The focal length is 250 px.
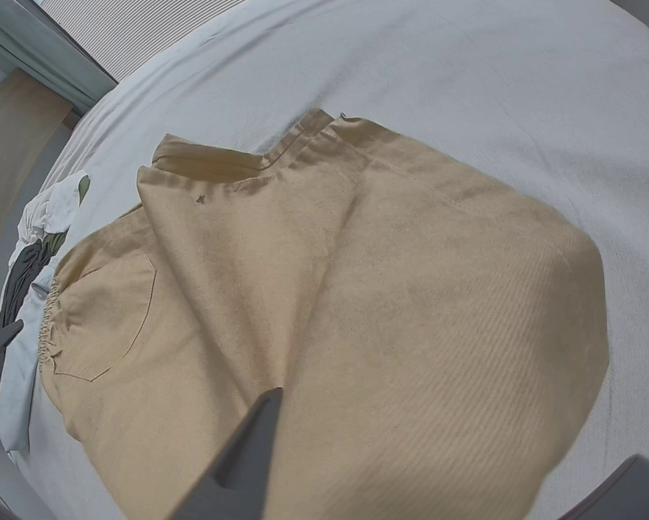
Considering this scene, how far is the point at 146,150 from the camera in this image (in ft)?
0.98

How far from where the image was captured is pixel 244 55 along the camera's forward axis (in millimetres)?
315

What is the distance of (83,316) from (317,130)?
329 mm

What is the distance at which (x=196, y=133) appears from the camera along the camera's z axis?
0.850ft

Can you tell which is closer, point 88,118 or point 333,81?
point 333,81

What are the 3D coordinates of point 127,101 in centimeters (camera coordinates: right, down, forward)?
(-52.9, -44.9, 49.2)

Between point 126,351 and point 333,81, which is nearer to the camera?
point 126,351

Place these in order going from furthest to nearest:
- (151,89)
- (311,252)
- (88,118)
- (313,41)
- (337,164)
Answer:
(88,118) > (151,89) > (313,41) > (337,164) > (311,252)

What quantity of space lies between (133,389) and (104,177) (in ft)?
1.29

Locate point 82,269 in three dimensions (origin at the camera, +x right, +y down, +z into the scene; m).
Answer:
(-0.315, 0.012, 0.237)

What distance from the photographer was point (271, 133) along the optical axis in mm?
210

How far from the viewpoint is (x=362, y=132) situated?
0.620ft

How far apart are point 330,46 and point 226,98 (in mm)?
146

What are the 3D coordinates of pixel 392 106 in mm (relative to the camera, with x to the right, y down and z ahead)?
(57, -121, 180)

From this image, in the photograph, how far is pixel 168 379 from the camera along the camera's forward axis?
156 millimetres

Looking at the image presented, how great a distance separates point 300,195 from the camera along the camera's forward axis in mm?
190

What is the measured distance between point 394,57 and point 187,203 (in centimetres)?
24.0

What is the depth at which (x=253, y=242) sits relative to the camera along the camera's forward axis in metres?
0.17

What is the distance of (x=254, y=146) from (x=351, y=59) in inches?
5.80

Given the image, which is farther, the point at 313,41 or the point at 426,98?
the point at 313,41

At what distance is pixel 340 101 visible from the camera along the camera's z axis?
20.0cm

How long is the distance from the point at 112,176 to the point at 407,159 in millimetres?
447

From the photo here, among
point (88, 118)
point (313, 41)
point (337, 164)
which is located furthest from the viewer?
point (88, 118)
